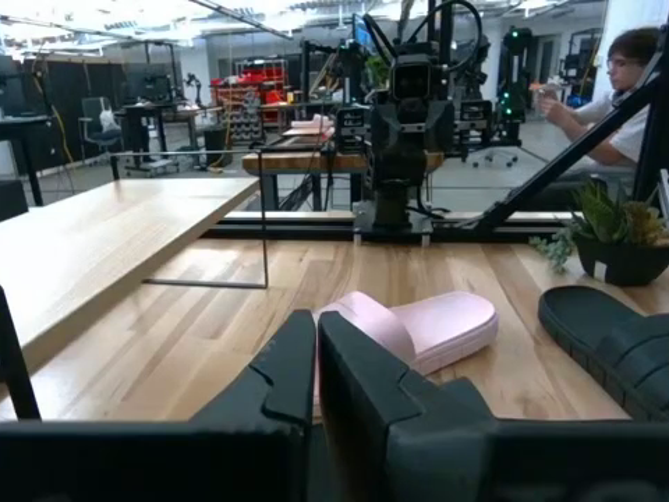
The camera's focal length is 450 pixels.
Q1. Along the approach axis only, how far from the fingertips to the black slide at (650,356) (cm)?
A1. Still 18.9 cm.

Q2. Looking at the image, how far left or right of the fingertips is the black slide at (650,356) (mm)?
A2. Looks like 262 mm right.

